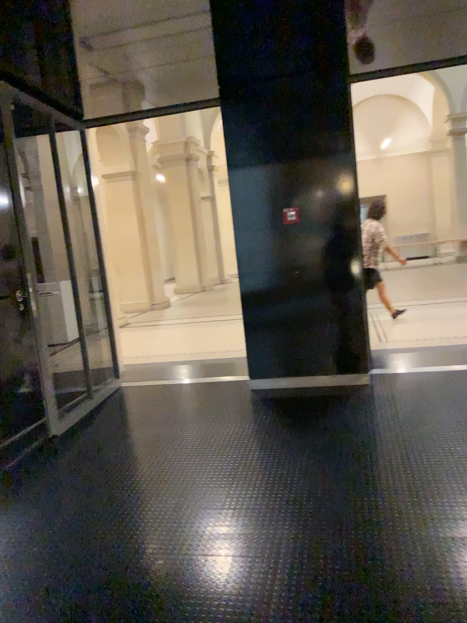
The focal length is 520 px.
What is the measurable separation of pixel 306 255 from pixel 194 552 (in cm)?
260

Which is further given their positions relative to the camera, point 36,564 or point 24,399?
point 24,399

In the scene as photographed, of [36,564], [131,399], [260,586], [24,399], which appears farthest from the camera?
[131,399]

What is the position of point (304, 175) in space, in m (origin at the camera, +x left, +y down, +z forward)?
(-0.57, -1.09, 4.22)

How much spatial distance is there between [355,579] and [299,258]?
270cm

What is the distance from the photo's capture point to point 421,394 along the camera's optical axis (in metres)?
3.94

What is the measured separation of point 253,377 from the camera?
4559mm

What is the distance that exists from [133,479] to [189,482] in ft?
1.23

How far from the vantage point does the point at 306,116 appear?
4137 millimetres

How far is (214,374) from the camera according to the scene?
4.98m

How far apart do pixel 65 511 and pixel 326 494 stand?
145 cm

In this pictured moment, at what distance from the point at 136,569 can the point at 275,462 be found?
1095 mm

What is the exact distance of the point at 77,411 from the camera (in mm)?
4160

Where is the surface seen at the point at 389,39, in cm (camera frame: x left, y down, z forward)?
(-101, -176, 336)

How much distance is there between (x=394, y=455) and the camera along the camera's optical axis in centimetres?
307

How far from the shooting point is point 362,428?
3486 mm

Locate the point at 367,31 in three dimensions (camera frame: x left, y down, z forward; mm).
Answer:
(-856, -1791, 3336)

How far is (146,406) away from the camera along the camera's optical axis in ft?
14.2

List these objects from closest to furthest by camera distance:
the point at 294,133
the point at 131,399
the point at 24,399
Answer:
the point at 24,399, the point at 294,133, the point at 131,399

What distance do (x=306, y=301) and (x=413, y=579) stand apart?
2.57 m

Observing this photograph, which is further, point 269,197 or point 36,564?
point 269,197

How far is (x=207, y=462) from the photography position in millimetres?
3254
